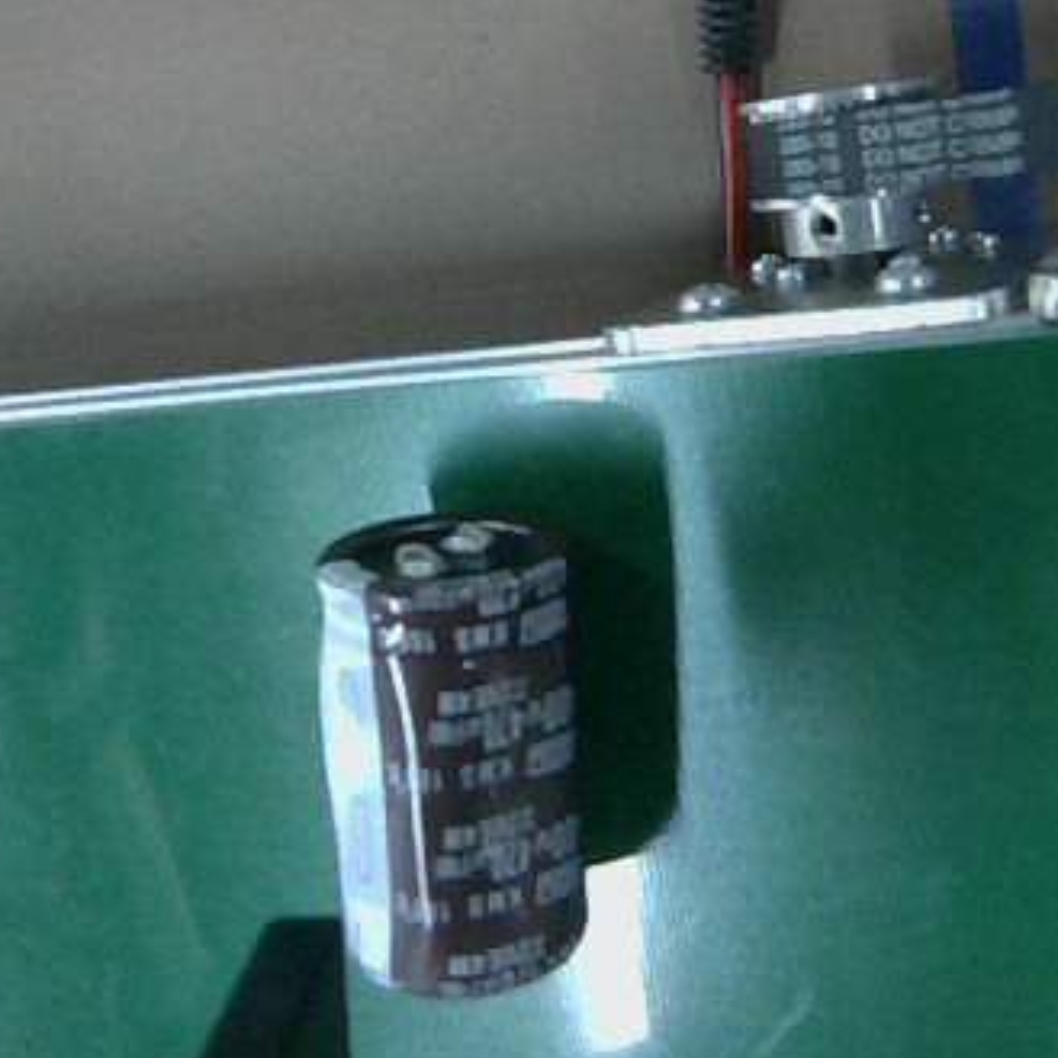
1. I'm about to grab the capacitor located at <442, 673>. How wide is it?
1.2 in.
